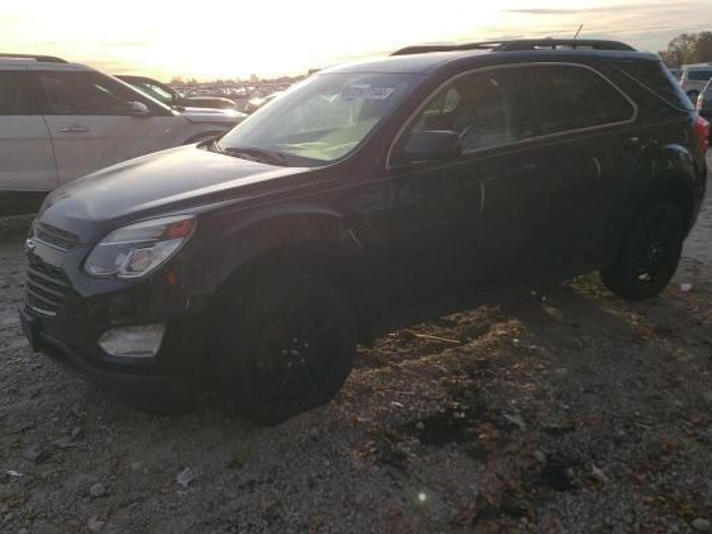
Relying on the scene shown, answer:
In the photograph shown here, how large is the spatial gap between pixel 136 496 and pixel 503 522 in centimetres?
154

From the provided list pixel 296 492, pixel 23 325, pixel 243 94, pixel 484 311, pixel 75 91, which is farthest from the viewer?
pixel 243 94

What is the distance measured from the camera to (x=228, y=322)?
10.3 feet

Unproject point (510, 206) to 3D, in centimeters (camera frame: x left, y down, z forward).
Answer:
(-90, -35, 402)

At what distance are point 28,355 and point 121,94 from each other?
4457 millimetres

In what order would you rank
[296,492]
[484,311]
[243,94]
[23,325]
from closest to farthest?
1. [296,492]
2. [23,325]
3. [484,311]
4. [243,94]

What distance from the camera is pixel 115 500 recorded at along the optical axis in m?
2.95

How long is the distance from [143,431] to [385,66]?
251cm

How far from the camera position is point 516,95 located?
4.17 meters

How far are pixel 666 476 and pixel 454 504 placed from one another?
38.6 inches

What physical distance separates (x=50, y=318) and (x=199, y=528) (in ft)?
4.04

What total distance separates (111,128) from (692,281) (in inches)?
243

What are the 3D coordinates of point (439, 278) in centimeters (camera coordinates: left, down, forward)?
(-46, 7, 383)

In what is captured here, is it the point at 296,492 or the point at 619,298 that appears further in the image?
the point at 619,298

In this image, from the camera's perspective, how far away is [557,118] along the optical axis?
4312mm

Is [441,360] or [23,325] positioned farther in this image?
[441,360]

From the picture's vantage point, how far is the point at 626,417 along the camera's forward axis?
3567 millimetres

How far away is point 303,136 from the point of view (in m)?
4.11

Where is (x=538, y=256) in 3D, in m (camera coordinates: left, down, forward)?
(-1.12, -0.07, 4.27)

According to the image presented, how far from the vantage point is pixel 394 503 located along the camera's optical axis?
2885 millimetres

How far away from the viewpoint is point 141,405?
3128 millimetres

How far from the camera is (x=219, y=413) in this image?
3594 mm

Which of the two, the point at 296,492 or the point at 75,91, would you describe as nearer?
the point at 296,492
